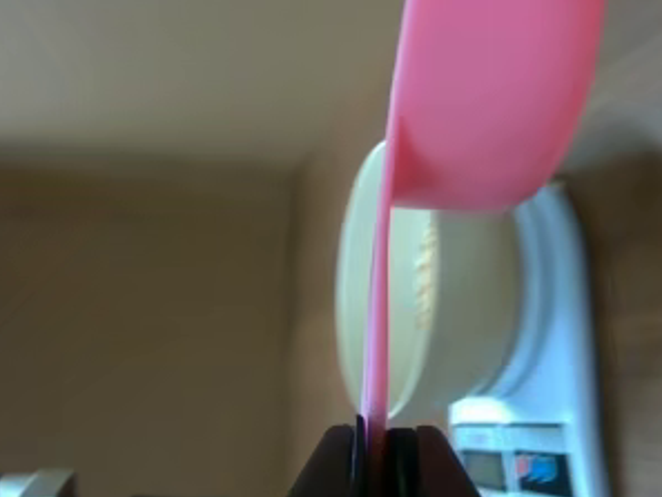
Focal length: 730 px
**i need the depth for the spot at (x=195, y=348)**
Roughly 117.2 centimeters from the viewpoint.

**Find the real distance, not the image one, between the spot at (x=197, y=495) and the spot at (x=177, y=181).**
Close to 49.1 centimeters.

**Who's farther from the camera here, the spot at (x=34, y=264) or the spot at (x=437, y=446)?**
The farther one is the spot at (x=34, y=264).

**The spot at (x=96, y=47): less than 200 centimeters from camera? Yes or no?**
yes

